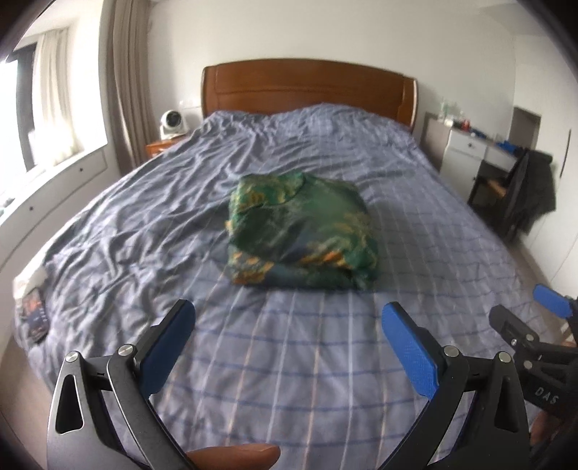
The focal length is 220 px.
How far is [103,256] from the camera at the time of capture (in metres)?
0.370

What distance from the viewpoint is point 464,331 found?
22.3 centimetres

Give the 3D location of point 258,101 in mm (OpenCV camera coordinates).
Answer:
(-227, -1082, 1502)

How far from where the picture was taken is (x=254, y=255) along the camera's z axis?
1.085 ft

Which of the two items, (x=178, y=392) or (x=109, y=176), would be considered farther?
(x=109, y=176)

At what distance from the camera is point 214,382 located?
20.1cm

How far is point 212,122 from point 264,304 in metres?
1.419

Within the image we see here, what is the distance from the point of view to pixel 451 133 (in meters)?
1.171

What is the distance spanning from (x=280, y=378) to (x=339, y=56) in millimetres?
1998

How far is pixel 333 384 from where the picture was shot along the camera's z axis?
0.198 metres

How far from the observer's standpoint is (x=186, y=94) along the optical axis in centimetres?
164.0

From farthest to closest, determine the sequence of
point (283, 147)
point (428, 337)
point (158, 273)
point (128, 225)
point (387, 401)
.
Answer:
point (283, 147), point (128, 225), point (158, 273), point (387, 401), point (428, 337)

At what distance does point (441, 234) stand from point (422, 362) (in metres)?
0.477

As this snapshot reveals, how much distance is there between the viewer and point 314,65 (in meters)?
1.323

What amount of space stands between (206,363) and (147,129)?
2423 mm

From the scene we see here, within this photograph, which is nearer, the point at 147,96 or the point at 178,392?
the point at 178,392

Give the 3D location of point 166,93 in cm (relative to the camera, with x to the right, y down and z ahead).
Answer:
(-120.4, -145.0, 163.6)

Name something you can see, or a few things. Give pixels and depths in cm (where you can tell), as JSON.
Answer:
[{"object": "small white fan", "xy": [169, 125], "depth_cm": 166.6}, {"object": "blue checked bed cover", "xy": [289, 362], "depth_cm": 22.2}, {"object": "wooden headboard", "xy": [306, 87], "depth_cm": 141.9}, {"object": "green patterned garment", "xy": [301, 231]}]
